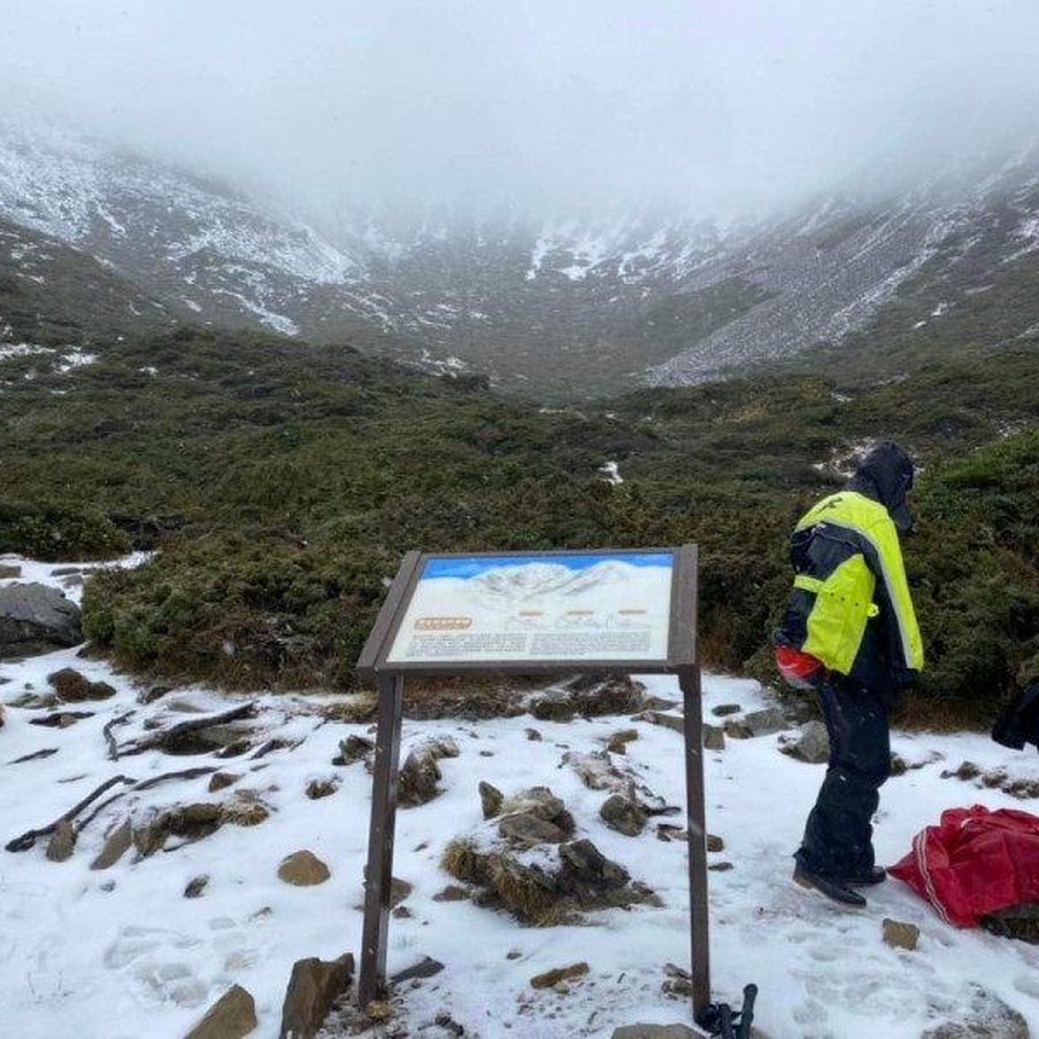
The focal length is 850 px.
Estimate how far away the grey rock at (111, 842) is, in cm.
404.3
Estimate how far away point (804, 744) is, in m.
5.270
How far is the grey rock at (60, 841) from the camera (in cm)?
403.1
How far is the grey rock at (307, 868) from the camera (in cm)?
384.0
